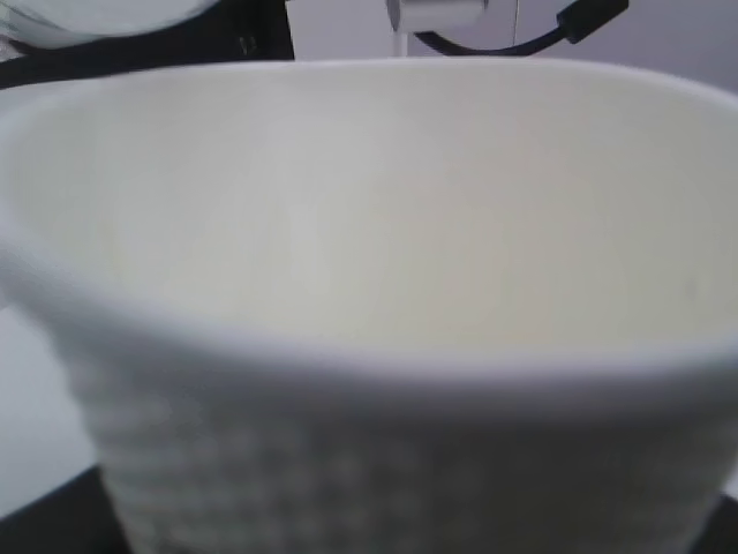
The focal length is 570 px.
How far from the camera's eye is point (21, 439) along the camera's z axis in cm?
36.0

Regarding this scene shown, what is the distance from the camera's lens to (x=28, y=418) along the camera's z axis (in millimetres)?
377

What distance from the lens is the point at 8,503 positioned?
1.037 feet
